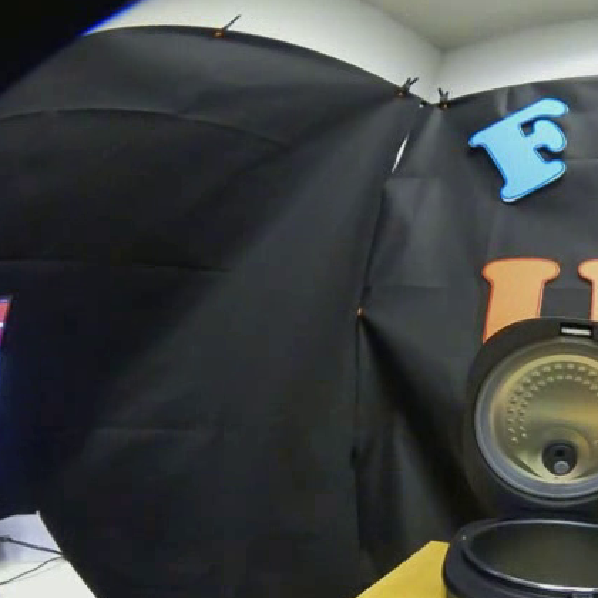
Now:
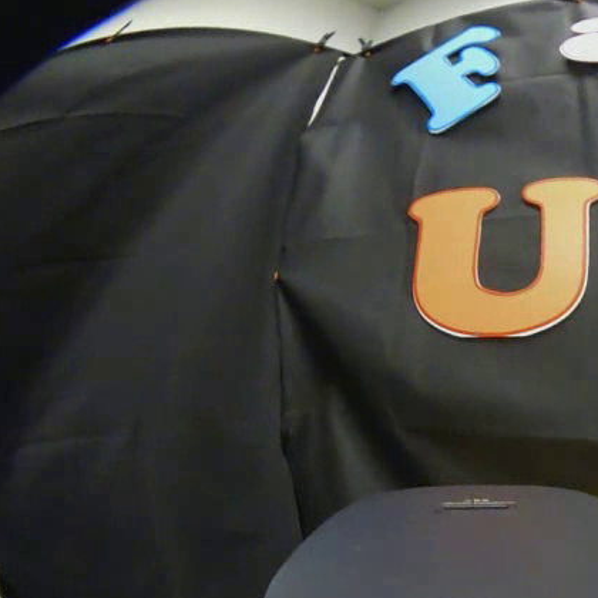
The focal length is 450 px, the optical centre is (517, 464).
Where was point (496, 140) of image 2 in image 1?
[558, 215]
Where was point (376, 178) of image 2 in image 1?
[453, 235]
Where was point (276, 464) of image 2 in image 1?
[340, 475]
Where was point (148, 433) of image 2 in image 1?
[232, 434]
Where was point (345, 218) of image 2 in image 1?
[424, 270]
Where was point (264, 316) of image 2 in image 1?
[344, 346]
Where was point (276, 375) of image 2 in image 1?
[350, 398]
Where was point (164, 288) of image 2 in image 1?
[260, 308]
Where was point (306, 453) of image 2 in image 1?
[369, 468]
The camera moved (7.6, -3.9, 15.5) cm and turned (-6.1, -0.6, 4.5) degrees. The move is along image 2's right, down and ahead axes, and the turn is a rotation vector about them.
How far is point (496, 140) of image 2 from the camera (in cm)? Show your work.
Match in image 1: (558, 215)
Lens distortion: too large to triangulate
Depth ≈ 54.8 cm
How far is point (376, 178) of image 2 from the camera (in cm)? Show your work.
Match in image 1: (453, 235)
Lens distortion: too large to triangulate
Depth ≈ 61.5 cm
